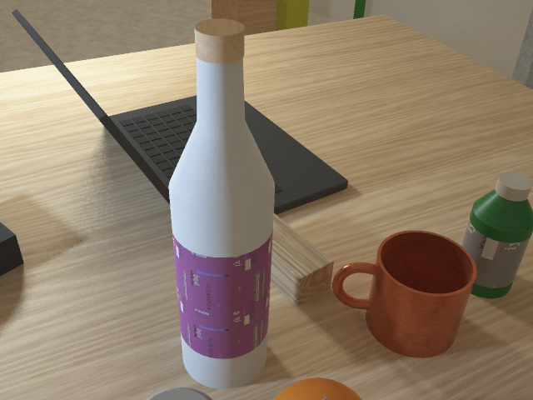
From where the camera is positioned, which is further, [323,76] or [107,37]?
[107,37]

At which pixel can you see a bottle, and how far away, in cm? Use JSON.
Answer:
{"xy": [499, 234], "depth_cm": 54.4}

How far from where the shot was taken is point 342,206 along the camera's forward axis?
28.00 inches

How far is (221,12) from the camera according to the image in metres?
2.997

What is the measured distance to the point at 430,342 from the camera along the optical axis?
515mm

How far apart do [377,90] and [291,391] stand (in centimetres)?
67.8

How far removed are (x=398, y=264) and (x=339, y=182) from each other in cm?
18.6

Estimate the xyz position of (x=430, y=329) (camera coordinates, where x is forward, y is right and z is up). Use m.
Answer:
(0.504, 0.143, -0.113)

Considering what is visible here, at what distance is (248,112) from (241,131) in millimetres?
508

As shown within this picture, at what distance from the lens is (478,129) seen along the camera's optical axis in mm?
881

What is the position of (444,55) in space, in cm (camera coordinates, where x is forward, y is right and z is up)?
(112.0, 34.5, 28.0)

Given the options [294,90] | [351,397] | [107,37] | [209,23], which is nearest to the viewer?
[209,23]

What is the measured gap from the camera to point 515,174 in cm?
54.9

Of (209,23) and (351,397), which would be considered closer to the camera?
(209,23)

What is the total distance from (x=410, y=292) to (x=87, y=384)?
0.937 ft

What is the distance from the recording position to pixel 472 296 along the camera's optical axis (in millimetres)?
593

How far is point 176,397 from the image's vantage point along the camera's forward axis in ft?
1.086

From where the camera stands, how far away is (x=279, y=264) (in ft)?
1.881
